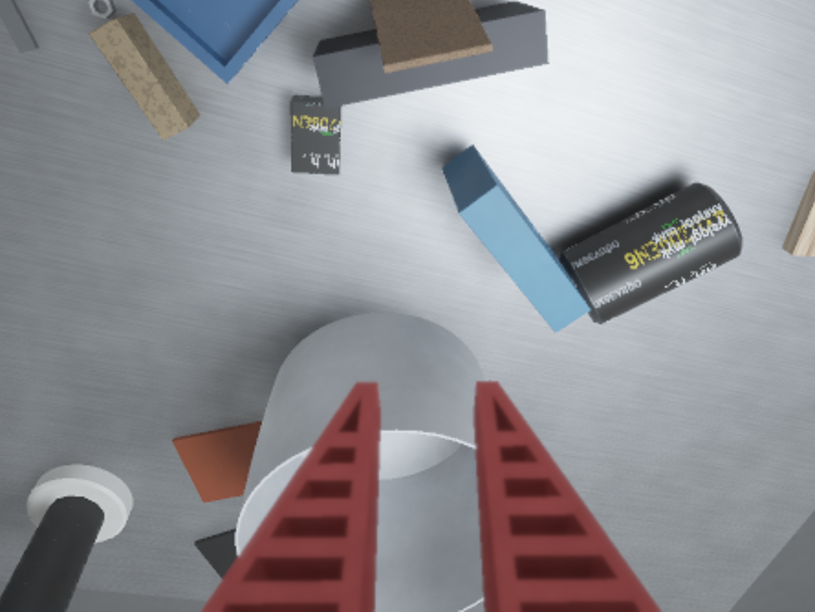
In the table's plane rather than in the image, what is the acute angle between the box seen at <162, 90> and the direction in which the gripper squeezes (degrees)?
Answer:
66 deg
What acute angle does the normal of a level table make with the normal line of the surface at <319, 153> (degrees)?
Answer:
0 deg
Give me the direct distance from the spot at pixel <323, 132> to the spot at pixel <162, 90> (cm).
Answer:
10.5cm
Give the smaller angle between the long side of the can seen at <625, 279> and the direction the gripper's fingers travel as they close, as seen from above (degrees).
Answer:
29 deg
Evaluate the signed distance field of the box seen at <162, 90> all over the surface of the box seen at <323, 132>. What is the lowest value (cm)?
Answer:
6.5cm
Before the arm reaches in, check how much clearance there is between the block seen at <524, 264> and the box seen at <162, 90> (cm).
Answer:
17.8cm
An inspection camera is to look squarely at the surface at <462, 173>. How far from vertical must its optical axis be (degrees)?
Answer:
90 deg
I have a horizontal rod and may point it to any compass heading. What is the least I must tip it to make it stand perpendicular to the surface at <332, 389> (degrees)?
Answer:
2 deg
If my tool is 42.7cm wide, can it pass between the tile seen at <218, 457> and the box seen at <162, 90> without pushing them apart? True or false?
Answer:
false
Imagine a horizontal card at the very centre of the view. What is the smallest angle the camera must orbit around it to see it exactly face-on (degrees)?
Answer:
31 deg
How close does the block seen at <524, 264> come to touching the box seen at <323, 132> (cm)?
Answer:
7.7cm
